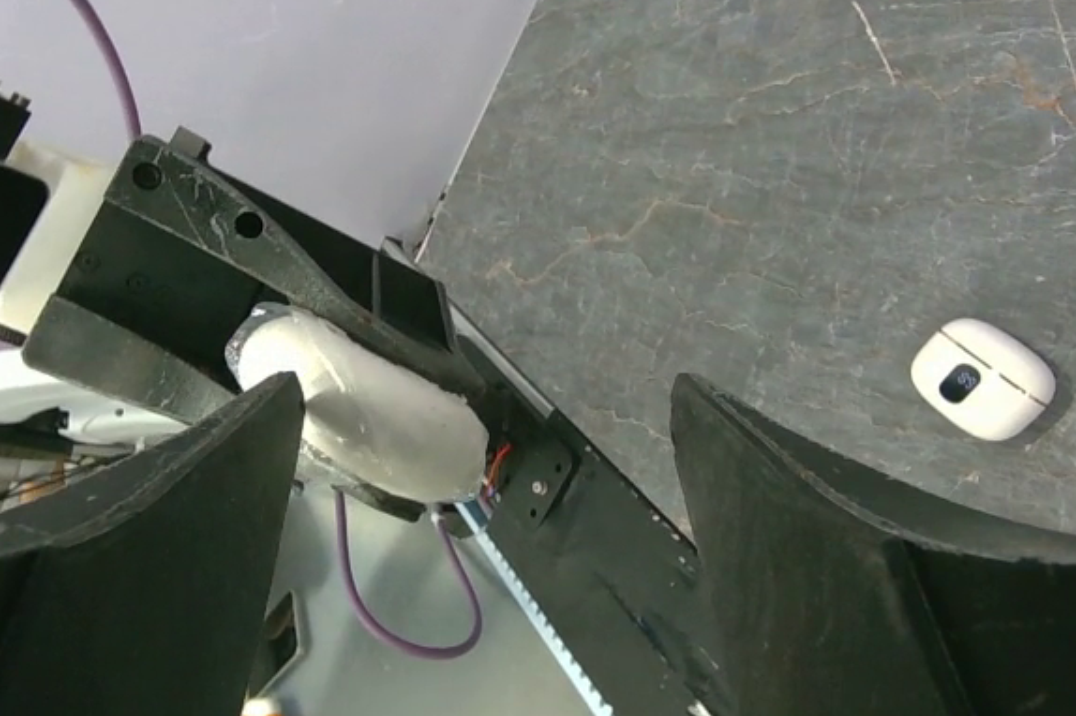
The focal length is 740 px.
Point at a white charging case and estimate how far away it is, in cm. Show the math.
Position in the image: (975, 372)
Endpoints: (951, 419), (1014, 340)
Size in the image = √((1014 - 951)² + (419 - 340)²) = 101 px
Real size ≈ 4.4 cm
Distance = focal length · real size / size in the image = 740 · 4.4 / 101 = 32.2 cm
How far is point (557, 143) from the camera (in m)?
0.641
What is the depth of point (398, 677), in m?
0.622
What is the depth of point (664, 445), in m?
0.475
